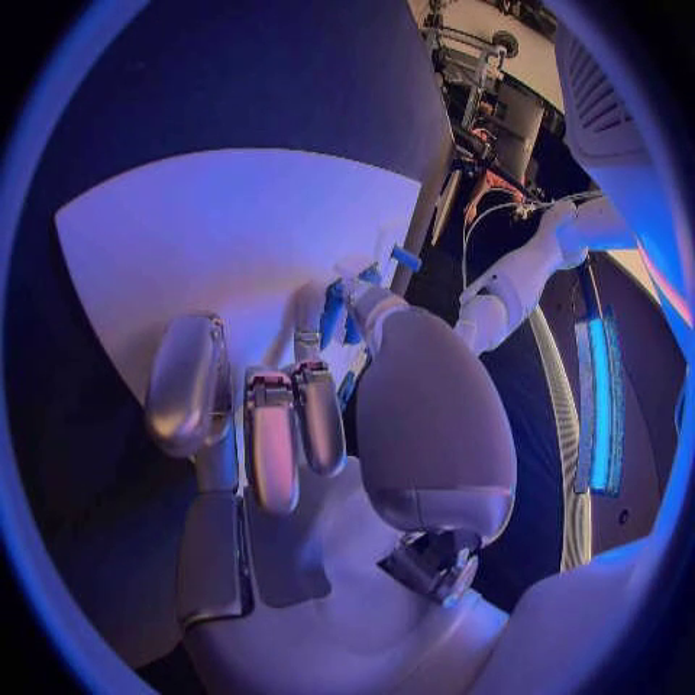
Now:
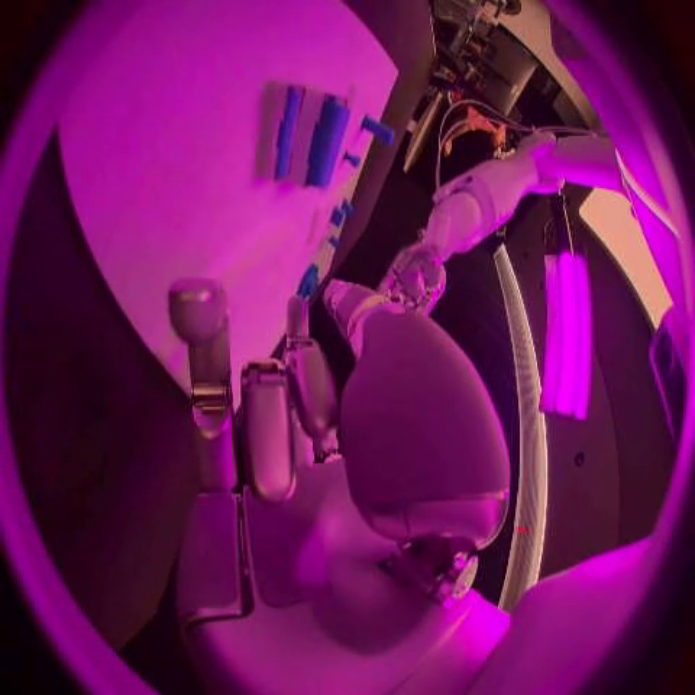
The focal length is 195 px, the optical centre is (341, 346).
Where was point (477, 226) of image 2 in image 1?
[503, 325]
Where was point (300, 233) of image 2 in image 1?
[339, 362]
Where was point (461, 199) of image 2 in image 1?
[486, 303]
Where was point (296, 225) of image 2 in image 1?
[335, 359]
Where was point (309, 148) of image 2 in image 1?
[345, 318]
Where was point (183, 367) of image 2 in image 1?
[241, 483]
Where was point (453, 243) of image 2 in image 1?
[482, 346]
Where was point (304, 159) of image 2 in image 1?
[342, 328]
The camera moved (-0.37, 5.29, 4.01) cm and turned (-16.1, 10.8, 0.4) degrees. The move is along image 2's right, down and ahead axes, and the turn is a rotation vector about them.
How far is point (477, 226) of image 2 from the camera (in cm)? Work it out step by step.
Same point in image 1: (503, 325)
Lens distortion: too large to triangulate
Depth ≈ 26.8 cm
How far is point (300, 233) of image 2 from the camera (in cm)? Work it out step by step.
Same point in image 1: (339, 362)
Lens distortion: too large to triangulate
Depth ≈ 21.9 cm
